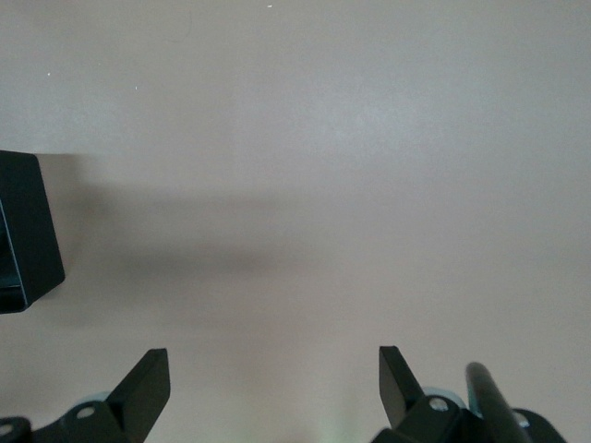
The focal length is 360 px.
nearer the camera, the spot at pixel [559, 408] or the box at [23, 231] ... box at [23, 231]
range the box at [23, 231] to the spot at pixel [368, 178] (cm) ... 52.4
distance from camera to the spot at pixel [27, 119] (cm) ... 57.2
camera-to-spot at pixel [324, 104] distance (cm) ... 55.9
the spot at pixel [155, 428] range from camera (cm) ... 68.4
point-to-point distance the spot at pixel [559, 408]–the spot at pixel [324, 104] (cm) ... 69.4
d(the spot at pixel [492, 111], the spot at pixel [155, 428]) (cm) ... 82.5
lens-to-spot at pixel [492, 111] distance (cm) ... 55.4
